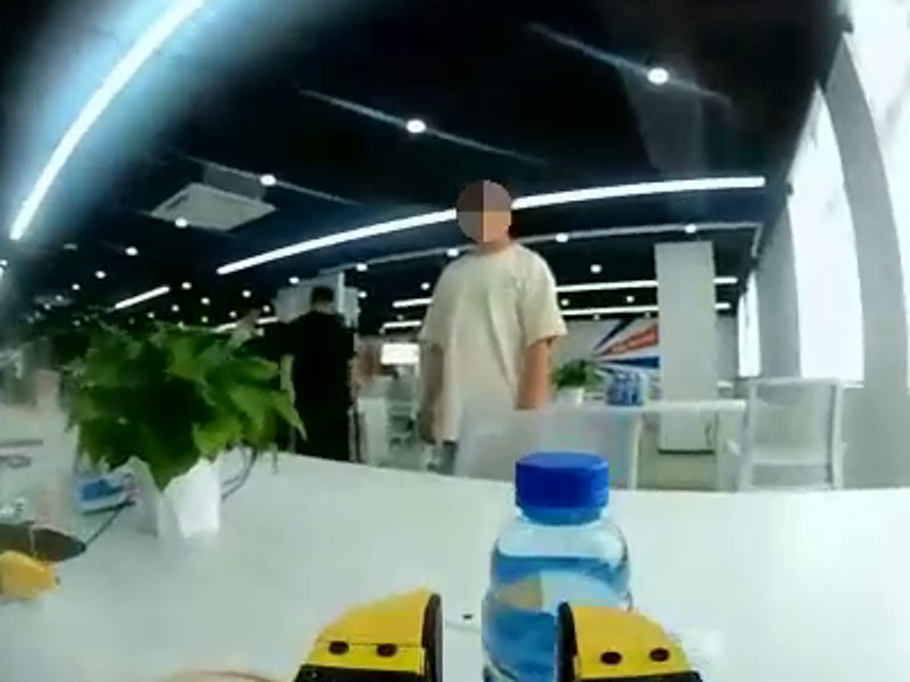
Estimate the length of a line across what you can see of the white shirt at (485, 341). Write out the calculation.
True size ≈ 42.4 cm
Edges: (441, 350), (564, 327)
Size in pixels = sqrt((564 - 441)^2 + (350 - 327)^2) = 125 px
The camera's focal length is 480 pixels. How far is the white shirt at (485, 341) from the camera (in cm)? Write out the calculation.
Depth = focal length * true size / size in pixels = 480 * 42.4 / 125 = 162.8 cm
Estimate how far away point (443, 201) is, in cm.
426.2
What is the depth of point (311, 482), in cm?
102.2
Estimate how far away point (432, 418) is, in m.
1.649
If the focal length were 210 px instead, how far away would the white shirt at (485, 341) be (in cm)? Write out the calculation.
Depth = focal length * true size / size in pixels = 210 * 42.4 / 125 = 71.2 cm
